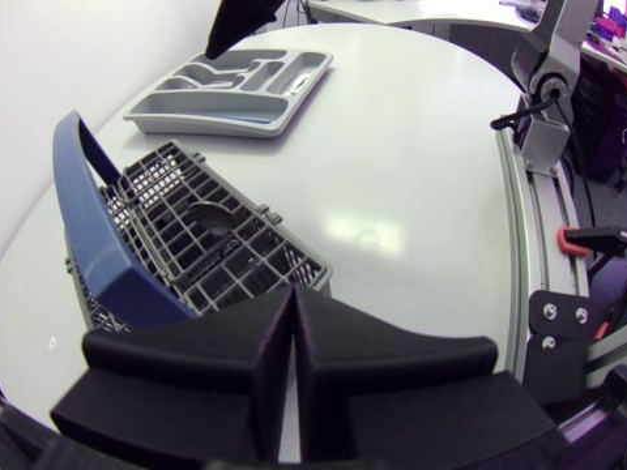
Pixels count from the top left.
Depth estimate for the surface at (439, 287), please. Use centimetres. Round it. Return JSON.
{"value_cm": 26}
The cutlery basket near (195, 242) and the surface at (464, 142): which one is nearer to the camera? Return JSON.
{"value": "cutlery basket near (195, 242)"}
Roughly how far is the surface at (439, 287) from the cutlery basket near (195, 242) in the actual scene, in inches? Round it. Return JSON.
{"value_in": 9}
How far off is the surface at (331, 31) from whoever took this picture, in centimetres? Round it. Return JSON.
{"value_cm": 70}
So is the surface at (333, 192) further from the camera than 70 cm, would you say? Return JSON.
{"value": false}
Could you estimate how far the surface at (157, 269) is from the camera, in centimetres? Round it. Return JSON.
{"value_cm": 18}
